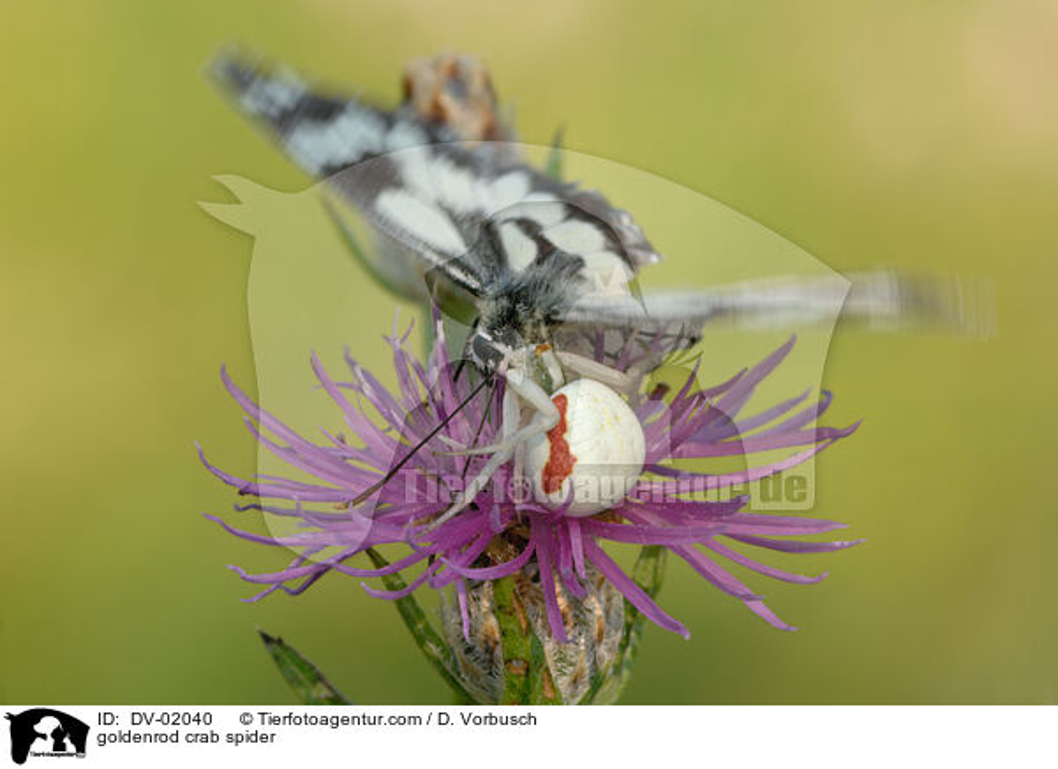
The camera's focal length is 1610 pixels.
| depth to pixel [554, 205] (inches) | 4 |
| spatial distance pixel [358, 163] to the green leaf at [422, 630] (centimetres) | 3 |
